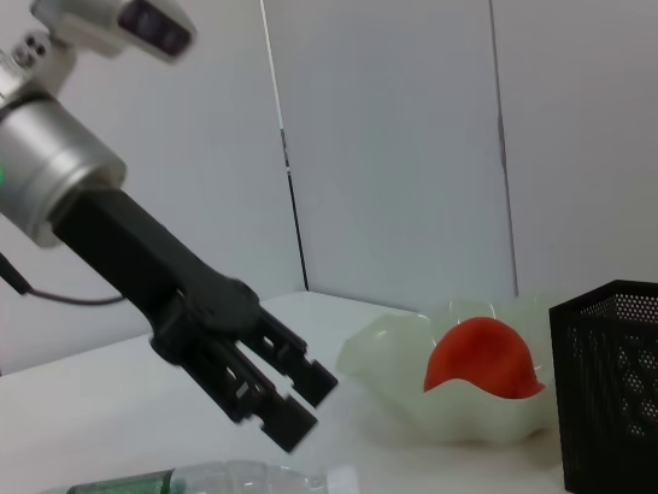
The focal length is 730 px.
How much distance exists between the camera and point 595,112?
0.59 metres

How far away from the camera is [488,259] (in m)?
0.74

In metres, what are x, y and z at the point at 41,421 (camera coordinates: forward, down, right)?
(0.671, 0.157, -0.258)

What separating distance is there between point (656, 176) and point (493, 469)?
0.27 metres

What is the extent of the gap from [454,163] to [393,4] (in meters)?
0.18

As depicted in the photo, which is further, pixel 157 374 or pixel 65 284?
pixel 65 284

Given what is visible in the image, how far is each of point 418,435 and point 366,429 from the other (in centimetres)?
4.5

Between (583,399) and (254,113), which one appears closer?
(583,399)

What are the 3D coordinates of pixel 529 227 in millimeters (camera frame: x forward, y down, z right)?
(684, -19, 189)

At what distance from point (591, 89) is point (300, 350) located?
13.77 inches

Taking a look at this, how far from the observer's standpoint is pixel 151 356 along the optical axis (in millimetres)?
827

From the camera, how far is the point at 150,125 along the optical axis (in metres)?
0.92

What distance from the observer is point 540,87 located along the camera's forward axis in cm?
63.7

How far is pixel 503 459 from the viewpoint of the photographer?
46.6 cm

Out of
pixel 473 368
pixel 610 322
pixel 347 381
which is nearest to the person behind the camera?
pixel 610 322

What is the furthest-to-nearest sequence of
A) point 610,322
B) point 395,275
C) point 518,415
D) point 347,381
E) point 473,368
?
point 395,275 → point 347,381 → point 473,368 → point 518,415 → point 610,322

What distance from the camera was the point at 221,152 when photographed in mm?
969

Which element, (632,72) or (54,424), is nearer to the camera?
(632,72)

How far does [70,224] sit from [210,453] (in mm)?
232

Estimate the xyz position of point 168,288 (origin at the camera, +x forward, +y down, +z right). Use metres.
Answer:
(0.376, 0.021, -0.082)

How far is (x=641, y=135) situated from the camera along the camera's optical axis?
1.857 ft

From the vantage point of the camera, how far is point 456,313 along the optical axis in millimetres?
625

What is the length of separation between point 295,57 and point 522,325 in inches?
19.90
